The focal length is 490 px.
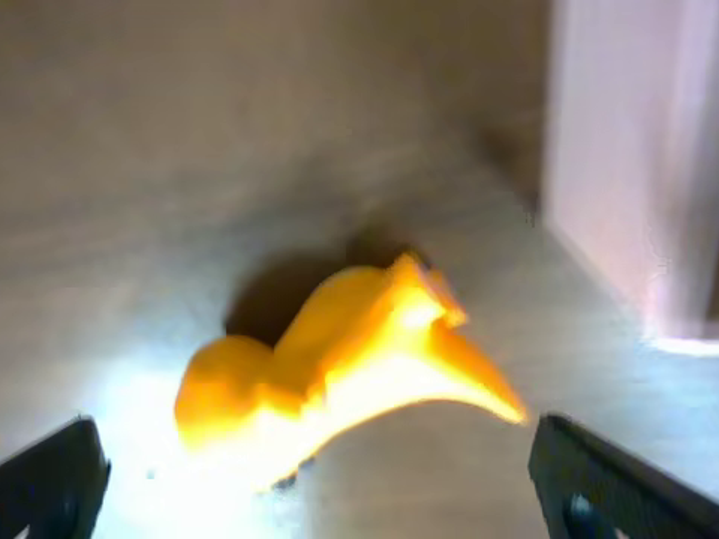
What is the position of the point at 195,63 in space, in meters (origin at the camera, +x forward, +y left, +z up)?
(0.202, 0.070, 0.088)

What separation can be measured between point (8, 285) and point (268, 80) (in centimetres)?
18.7

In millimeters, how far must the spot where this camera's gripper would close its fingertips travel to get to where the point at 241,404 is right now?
113

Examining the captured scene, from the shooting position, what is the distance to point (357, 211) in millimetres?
222

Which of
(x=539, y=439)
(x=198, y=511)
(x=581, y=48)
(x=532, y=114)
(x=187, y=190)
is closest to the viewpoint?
(x=539, y=439)

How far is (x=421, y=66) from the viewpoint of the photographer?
0.196 m

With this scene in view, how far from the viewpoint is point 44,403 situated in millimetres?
285

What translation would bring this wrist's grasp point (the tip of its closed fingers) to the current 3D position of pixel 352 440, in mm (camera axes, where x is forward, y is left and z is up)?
(179, -4, -62)

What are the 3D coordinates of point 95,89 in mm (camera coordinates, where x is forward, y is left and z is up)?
(209, 119, 81)

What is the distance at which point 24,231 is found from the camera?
240 millimetres

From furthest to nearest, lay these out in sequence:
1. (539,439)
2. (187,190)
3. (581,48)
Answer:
(187,190) → (581,48) → (539,439)

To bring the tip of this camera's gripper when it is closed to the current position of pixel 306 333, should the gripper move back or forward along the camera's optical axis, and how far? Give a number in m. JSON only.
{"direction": "forward", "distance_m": 0.119}

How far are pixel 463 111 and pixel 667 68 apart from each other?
0.258ft

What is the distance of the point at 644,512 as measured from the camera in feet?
0.218

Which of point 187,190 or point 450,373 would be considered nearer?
point 450,373

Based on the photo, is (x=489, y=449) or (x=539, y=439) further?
(x=489, y=449)

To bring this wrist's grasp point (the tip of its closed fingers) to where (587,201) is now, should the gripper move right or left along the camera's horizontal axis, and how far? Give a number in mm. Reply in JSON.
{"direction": "right", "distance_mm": 92}

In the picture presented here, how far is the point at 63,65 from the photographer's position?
0.206 m

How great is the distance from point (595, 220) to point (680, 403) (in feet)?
0.416

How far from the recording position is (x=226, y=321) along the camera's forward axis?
0.250 metres

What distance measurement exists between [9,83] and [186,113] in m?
0.086

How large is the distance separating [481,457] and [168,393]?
179mm

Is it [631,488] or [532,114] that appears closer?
[631,488]

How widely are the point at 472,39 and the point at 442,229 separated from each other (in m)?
0.078

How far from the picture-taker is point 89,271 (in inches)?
9.69

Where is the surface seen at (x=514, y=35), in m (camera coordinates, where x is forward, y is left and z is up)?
(0.189, -0.059, 0.089)

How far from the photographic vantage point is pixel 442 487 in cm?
28.1
